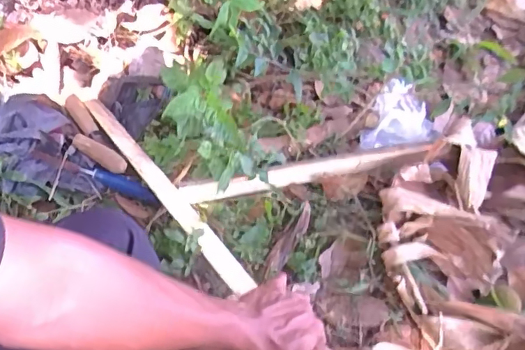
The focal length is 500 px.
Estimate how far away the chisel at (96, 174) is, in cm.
72.1
